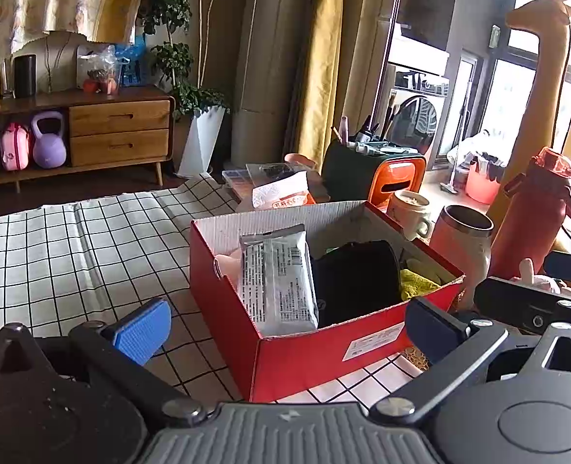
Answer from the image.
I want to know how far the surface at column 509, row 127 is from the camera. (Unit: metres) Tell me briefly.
Its depth is about 2.55 meters.

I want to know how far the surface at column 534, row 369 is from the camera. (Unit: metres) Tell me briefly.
Its depth is about 0.06 meters.

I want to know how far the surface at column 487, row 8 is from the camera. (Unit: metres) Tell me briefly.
Its depth is about 2.11 meters.

